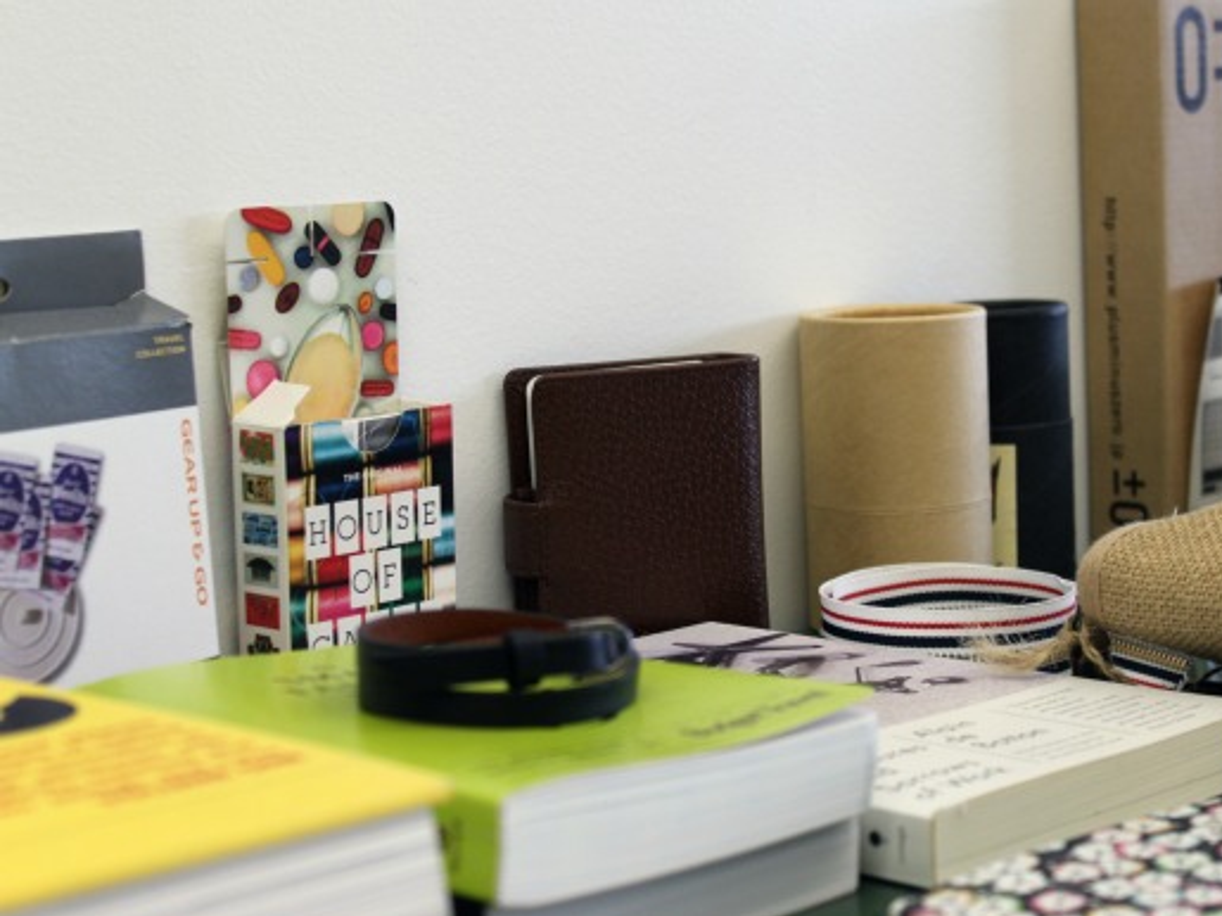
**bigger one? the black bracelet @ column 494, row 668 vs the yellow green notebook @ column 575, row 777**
Of the two objects, the black bracelet @ column 494, row 668 and the yellow green notebook @ column 575, row 777, the larger is the yellow green notebook.

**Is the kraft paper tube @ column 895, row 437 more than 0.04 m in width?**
yes

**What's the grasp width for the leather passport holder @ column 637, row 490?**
Edge to edge, the leather passport holder @ column 637, row 490 spans 0.096 m.

